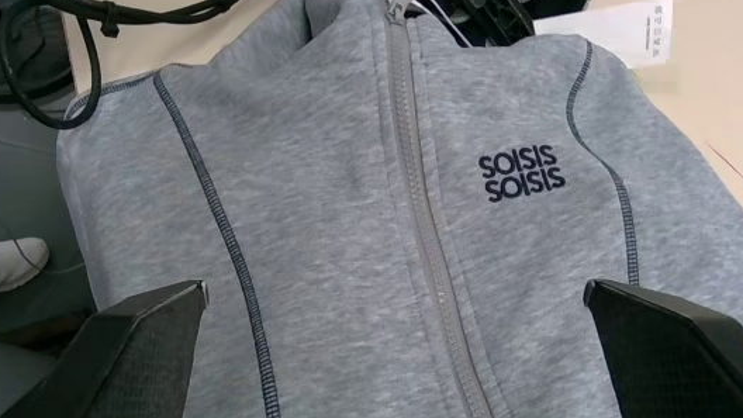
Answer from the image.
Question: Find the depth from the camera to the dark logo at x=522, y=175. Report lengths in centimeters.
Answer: 29.0 cm.

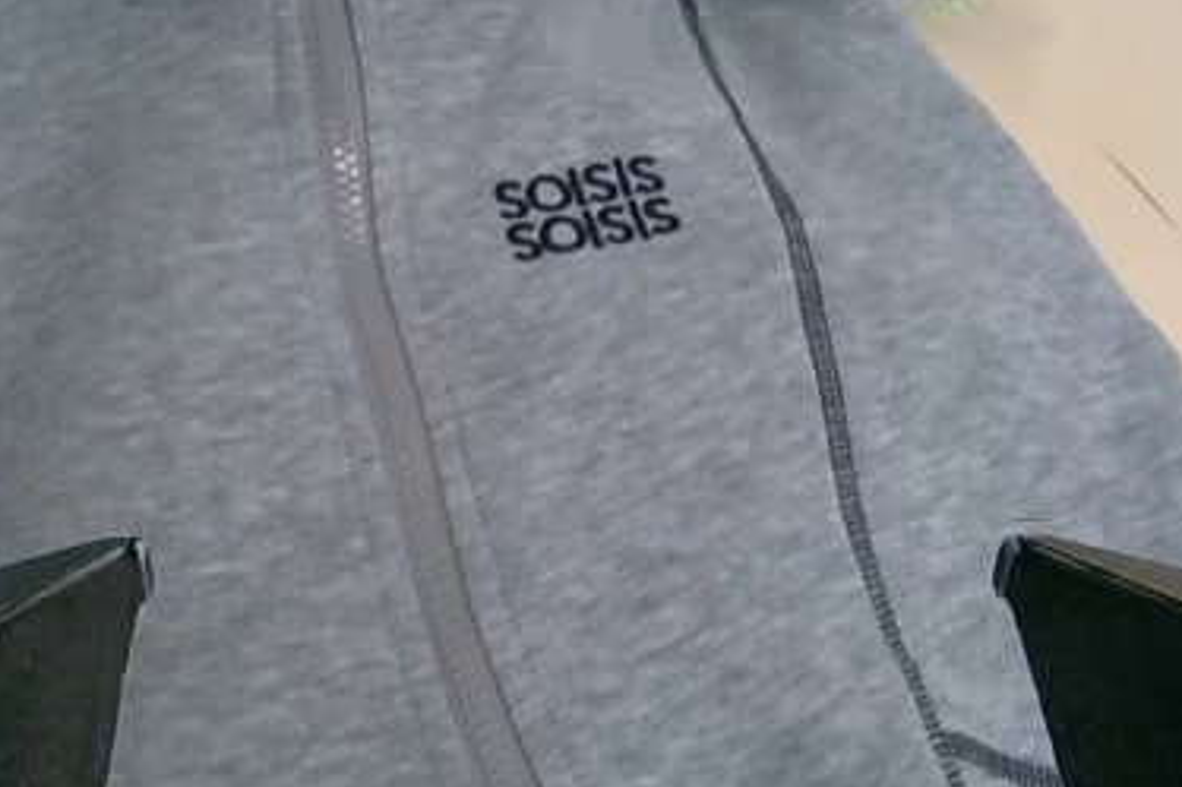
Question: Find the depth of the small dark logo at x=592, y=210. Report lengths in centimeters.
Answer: 28.7 cm.

